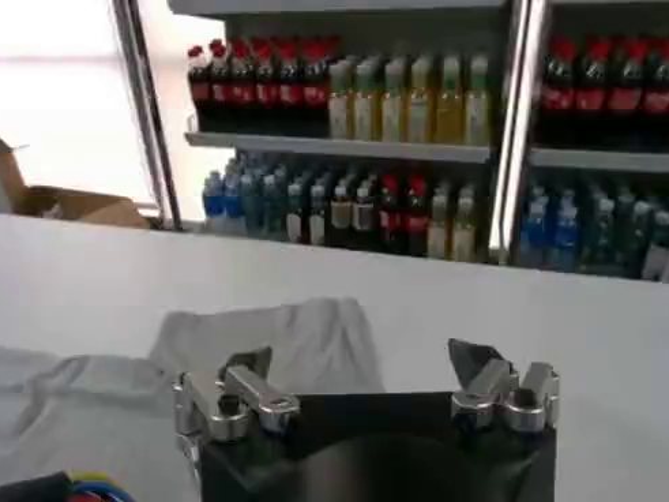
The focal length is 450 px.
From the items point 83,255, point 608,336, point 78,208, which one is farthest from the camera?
point 78,208

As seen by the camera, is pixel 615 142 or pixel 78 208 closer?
pixel 615 142

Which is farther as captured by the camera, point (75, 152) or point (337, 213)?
point (75, 152)

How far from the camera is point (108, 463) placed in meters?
0.28

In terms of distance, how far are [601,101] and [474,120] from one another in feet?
0.94

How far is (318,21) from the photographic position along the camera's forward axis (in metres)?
1.44

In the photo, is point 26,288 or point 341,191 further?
point 341,191

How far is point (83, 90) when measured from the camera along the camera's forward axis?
225.0 centimetres

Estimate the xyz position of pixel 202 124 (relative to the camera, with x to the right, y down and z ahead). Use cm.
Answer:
(-39.9, -38.1, 138.9)

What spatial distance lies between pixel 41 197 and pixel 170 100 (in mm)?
949

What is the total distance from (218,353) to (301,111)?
103.4cm

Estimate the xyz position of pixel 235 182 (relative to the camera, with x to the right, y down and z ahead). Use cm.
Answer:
(-31.3, -21.7, 144.6)

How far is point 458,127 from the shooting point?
114.8cm

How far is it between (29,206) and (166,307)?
2509 mm

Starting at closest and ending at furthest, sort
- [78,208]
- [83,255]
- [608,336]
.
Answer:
[608,336], [83,255], [78,208]

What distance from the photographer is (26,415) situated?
31.7 centimetres

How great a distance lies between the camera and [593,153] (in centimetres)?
102.7

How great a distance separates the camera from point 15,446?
0.29 meters

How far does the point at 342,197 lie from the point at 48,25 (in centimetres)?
183.2

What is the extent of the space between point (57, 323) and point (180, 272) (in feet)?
0.40

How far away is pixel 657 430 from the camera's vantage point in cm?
27.8

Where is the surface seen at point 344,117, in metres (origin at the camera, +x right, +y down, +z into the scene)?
(0.027, -0.358, 1.226)

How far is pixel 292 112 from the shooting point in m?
1.30
